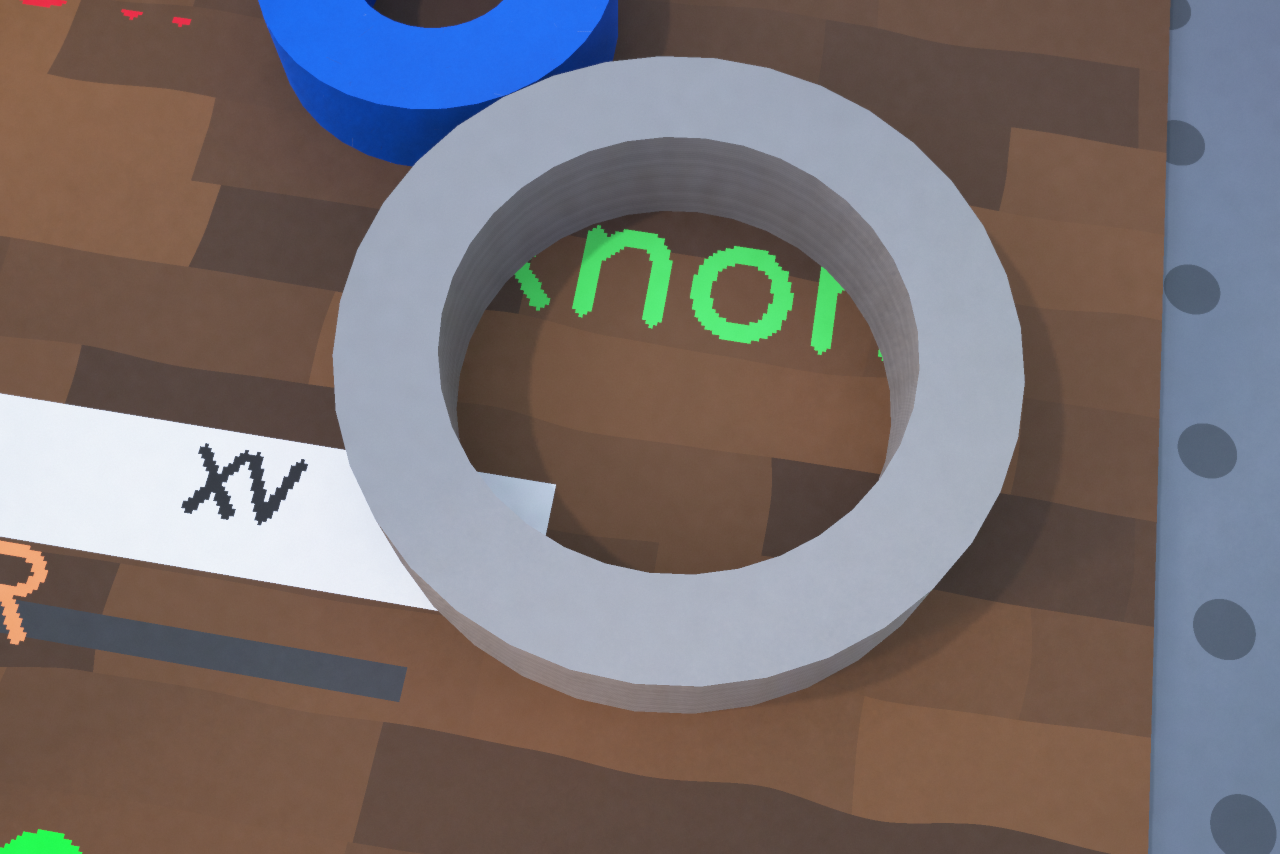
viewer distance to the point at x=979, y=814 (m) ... 0.20
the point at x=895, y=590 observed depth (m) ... 0.19
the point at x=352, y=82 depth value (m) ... 0.23
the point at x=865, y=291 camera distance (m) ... 0.23
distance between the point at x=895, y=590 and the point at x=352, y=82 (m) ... 0.13
